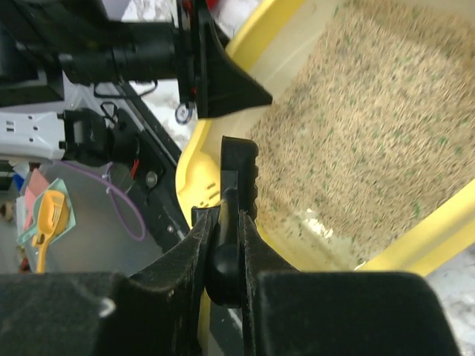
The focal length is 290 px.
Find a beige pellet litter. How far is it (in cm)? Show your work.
Position in the image: (367, 142)
Edges: (299, 243), (458, 17)
Apparent size = √((458 - 299)² + (243 - 17)²) = 276 px
True size ≈ 28.5 cm
Distance = focal length · true size / apparent size = 290 · 28.5 / 276 = 29.9 cm
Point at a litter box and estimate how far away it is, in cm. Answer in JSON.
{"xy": [272, 46], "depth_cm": 33.9}
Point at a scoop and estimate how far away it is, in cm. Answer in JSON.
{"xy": [53, 216], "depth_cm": 70.5}
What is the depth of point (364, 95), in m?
0.335
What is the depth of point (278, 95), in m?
0.398
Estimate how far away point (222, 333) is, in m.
0.444
